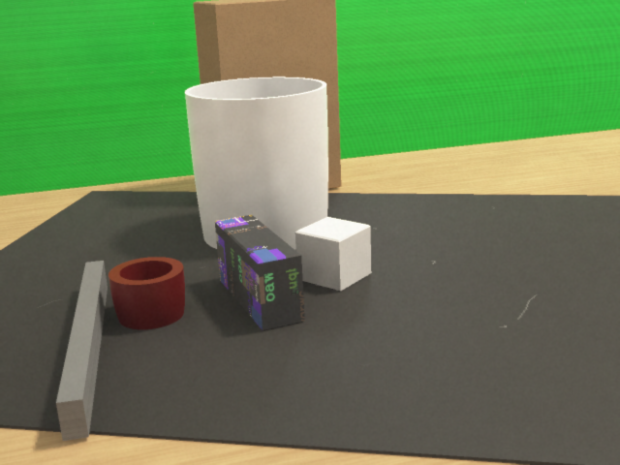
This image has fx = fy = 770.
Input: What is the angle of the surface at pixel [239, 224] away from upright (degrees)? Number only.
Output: 90
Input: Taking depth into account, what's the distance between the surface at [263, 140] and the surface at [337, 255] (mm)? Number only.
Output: 81
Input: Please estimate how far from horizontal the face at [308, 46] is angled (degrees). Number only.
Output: 90
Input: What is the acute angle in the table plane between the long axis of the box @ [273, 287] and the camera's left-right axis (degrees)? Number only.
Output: 67
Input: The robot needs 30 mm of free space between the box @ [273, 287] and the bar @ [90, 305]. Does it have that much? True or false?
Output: True.
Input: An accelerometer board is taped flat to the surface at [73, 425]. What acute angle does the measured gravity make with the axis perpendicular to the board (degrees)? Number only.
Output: 90
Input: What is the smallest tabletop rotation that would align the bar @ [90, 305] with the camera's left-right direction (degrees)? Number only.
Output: 79
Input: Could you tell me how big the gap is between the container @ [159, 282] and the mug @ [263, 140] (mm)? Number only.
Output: 68
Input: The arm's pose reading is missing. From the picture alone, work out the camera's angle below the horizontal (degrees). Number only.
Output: 19
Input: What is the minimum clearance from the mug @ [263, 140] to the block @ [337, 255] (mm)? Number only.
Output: 29
